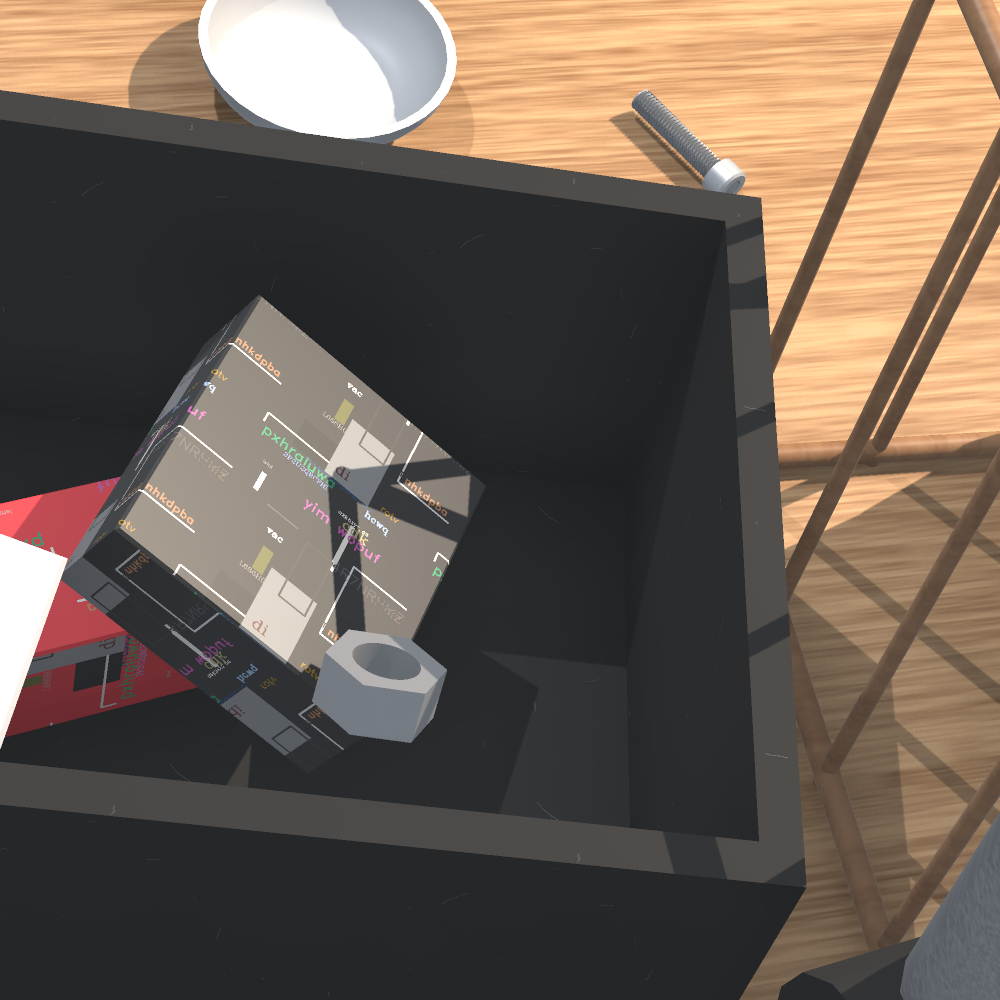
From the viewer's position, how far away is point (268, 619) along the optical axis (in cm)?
61.6

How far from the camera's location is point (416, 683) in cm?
60.1

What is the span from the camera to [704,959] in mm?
582

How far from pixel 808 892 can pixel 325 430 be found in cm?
17.9

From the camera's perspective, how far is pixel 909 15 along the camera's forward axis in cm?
62.6

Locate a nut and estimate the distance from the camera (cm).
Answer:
(379, 686), 59.5 cm

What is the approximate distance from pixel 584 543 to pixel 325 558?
12.7 cm

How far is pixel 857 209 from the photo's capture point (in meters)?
0.849

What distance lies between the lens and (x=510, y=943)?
57.6 centimetres

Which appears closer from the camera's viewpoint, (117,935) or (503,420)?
(117,935)

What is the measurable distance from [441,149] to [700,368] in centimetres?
18.8

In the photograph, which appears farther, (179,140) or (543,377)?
(543,377)

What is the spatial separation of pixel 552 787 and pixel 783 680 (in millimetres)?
126

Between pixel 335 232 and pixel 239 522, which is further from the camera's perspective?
pixel 335 232

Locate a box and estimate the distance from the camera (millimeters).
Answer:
(273, 527), 630 millimeters

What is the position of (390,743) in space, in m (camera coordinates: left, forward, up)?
(0.029, 0.693, -0.065)

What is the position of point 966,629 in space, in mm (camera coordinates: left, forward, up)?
(-135, 756, -38)

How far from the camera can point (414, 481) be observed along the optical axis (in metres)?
0.667

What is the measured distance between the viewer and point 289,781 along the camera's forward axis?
0.680 meters
